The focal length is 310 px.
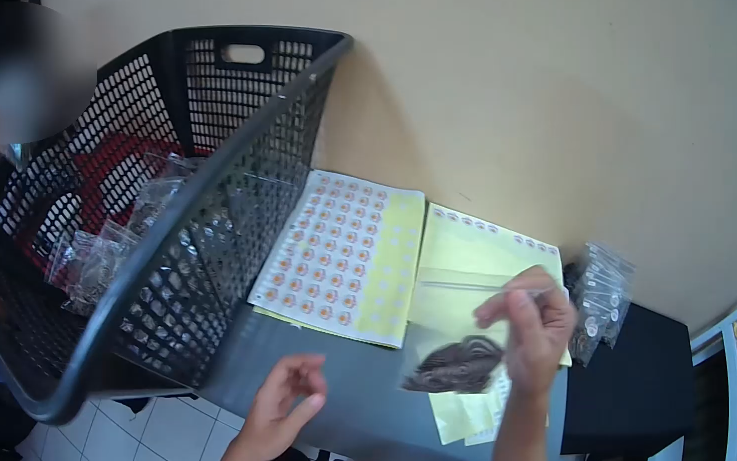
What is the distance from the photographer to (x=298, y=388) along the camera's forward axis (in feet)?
0.919

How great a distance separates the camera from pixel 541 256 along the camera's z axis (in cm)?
59.4

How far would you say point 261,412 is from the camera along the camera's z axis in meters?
0.229

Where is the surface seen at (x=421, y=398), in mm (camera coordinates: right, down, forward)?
(82, 250, 407)

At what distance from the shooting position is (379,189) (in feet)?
2.102

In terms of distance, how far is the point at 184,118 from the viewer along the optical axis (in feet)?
1.828

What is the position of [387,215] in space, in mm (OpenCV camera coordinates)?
(38, -28, 596)

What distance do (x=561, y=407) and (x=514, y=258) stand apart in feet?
1.038

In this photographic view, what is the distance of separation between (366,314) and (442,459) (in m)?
0.260

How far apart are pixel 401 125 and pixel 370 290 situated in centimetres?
28.9

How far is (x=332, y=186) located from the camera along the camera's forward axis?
24.59 inches

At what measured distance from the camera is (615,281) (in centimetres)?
54.3

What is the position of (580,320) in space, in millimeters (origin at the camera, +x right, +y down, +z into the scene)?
(463, 189, 530)

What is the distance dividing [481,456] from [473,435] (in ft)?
0.124

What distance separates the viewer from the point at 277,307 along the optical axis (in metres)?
0.453

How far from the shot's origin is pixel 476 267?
0.550 metres
